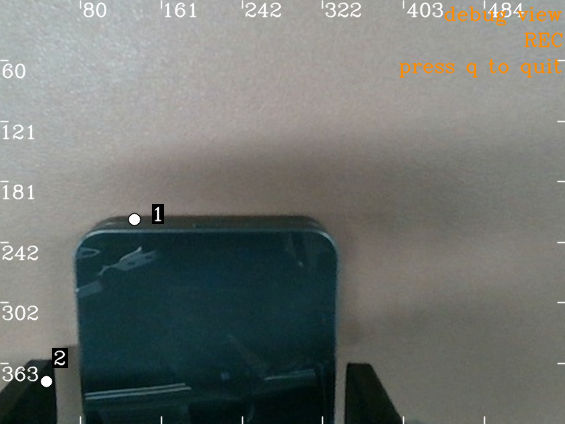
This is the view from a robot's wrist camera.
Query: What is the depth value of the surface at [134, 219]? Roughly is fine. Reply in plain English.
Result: Looks like 14 centimeters.
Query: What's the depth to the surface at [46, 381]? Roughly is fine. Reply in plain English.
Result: Its depth is about 14 centimeters.
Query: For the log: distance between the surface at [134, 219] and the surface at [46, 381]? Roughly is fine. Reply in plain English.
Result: It's about 5 centimeters.
